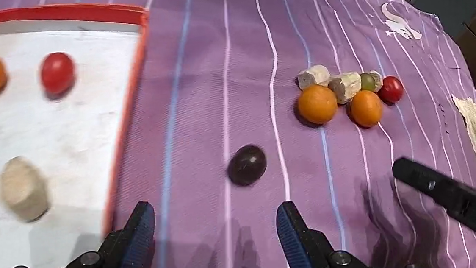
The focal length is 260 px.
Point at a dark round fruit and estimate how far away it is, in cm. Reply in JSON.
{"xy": [247, 165], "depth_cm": 16.9}
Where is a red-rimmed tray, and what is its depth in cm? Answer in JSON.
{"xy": [64, 13], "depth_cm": 20.3}
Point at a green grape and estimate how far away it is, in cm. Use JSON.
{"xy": [368, 81], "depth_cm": 23.5}
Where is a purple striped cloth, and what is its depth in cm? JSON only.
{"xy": [217, 32], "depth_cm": 24.2}
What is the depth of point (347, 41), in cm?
29.1
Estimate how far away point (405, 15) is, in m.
0.400
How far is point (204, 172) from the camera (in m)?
0.179
